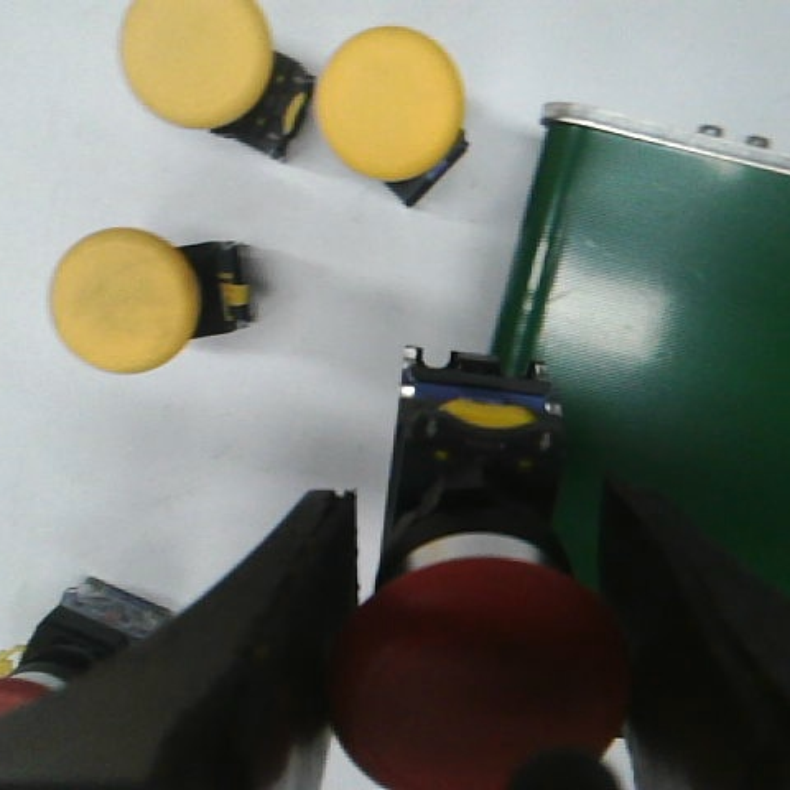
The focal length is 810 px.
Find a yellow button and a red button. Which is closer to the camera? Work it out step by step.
Yellow button: pixel (387, 97), depth ≈ 20.6 cm
Red button: pixel (479, 665), depth ≈ 9.7 cm
Depths: 9.7 < 20.6
Answer: red button
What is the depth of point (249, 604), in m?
0.086
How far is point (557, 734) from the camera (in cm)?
9.9
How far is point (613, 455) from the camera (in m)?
0.225
